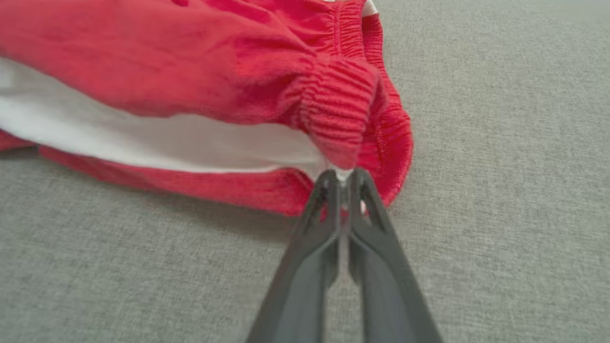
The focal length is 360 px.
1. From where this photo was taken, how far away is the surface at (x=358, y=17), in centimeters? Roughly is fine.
20
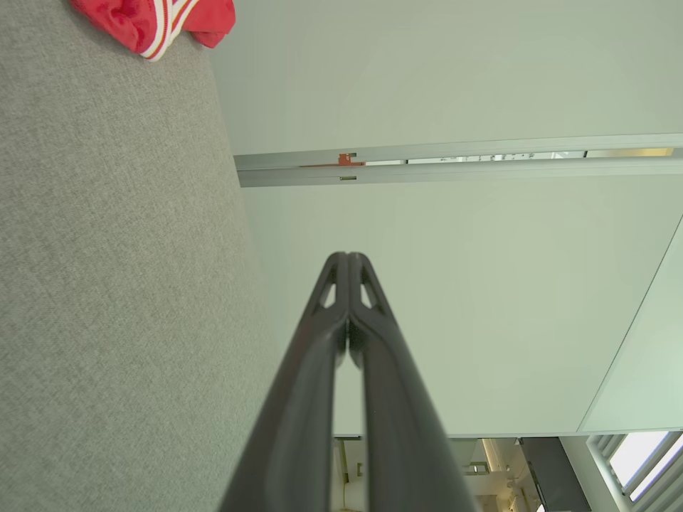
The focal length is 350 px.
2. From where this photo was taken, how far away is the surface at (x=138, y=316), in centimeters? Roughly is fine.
22
